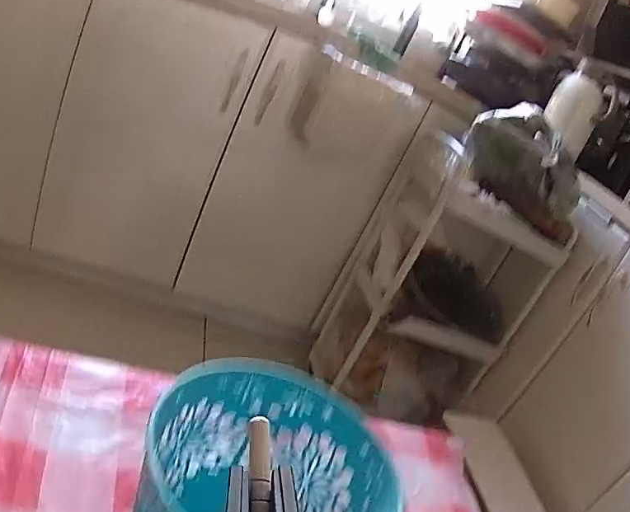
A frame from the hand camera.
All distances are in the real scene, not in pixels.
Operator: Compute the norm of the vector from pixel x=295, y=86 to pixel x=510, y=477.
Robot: They're about 87.2 centimeters apart.
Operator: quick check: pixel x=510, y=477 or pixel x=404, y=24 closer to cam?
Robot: Pixel x=510, y=477 sits closer.
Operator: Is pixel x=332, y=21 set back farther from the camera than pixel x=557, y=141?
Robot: yes
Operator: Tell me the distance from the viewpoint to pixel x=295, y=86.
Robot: About 101.0 centimeters from the camera.
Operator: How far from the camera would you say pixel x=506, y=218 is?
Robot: 92.1 centimeters, roughly.
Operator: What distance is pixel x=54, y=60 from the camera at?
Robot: About 89.5 centimeters from the camera.
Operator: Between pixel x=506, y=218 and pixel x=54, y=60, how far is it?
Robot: roughly 94.3 centimeters
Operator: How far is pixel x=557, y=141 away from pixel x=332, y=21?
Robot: Estimated: 75.5 centimeters.
